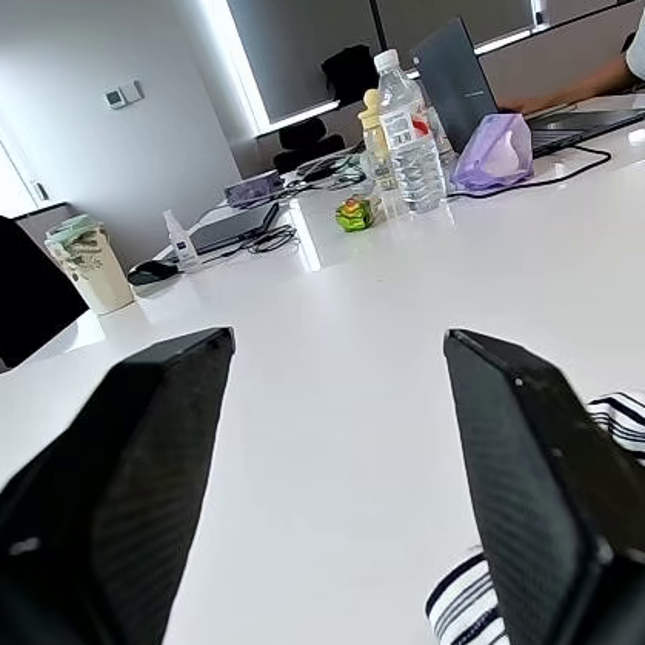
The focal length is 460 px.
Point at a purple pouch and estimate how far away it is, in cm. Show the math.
Position in the image: (491, 153)
Edge pixels: (460, 156), (532, 149)
Apparent span = sqrt((532 - 460)^2 + (156 - 149)^2) = 72 px
True span ≈ 10.5 cm
Distance from the camera = focal length * true span / apparent span = 460 * 10.5 / 72 = 67.1 cm
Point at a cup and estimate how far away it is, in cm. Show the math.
Position in the image: (90, 257)
Edge pixels: (66, 220), (111, 311)
Apparent span = sqrt((111 - 66)^2 + (311 - 220)^2) = 102 px
True span ≈ 15.7 cm
Distance from the camera = focal length * true span / apparent span = 460 * 15.7 / 102 = 70.8 cm
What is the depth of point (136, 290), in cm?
86.9
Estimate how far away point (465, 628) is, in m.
0.16
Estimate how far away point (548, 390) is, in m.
0.07
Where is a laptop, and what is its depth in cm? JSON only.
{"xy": [467, 73], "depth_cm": 80.0}
